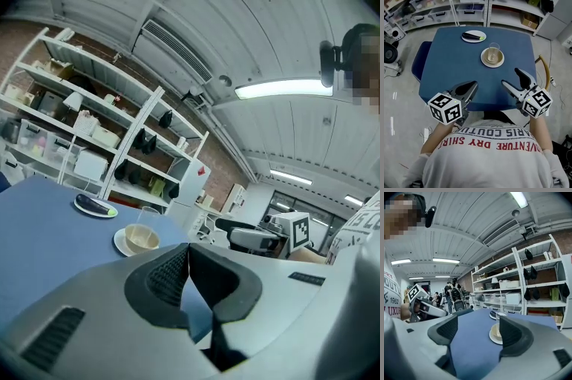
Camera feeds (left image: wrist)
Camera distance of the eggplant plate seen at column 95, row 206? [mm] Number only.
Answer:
336
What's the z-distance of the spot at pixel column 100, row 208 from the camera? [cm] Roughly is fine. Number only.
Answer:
35
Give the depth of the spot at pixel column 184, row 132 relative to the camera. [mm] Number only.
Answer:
1923
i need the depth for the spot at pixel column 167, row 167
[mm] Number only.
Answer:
2241
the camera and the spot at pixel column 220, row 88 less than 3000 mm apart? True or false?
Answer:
True
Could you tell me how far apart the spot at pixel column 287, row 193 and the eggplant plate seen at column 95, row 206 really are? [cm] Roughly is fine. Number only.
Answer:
556
